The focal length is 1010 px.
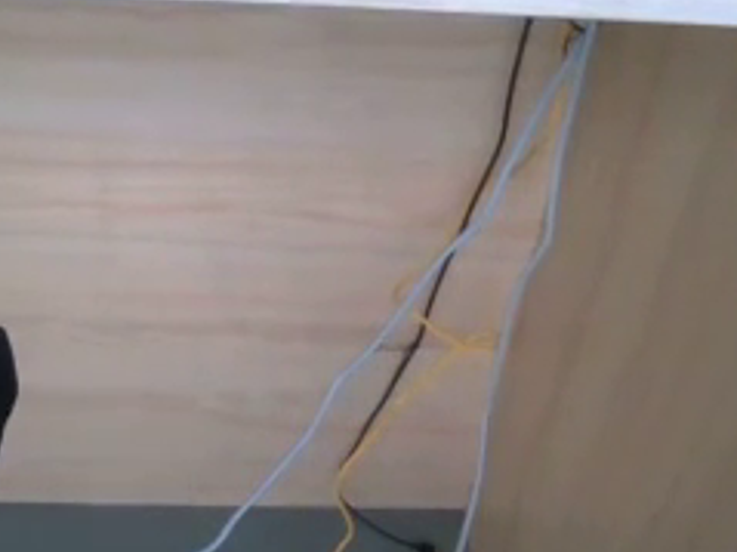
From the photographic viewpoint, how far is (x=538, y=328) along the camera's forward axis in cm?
102.6

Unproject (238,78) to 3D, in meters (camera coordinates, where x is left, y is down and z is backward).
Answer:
(0.115, -0.173, -0.930)

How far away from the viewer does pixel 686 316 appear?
67.7 centimetres

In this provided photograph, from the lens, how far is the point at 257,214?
3.362ft

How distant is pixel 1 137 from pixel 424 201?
0.406 metres

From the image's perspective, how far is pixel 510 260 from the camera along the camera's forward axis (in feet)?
3.459

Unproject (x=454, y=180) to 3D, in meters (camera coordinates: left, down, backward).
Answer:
(-0.083, -0.089, -1.001)

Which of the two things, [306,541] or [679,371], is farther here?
[306,541]

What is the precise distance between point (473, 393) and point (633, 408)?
1.440 ft

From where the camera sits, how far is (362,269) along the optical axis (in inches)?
42.22

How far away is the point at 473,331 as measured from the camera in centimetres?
112.4

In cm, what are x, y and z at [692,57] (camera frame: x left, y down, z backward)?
(-21.5, -14.3, -70.2)

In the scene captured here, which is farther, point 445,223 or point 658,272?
point 445,223

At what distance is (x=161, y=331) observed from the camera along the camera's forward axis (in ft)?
3.698

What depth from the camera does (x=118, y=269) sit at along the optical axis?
3.510 feet

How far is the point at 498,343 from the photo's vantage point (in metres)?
1.135

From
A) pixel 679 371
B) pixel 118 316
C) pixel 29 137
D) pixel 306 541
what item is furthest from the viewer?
pixel 306 541

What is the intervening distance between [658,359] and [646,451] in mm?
69

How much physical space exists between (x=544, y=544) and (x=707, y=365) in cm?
38.5

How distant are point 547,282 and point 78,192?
0.465 metres

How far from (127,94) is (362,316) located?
34.3cm

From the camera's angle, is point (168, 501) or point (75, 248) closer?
point (75, 248)

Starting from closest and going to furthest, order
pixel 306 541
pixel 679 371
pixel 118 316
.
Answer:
1. pixel 679 371
2. pixel 118 316
3. pixel 306 541
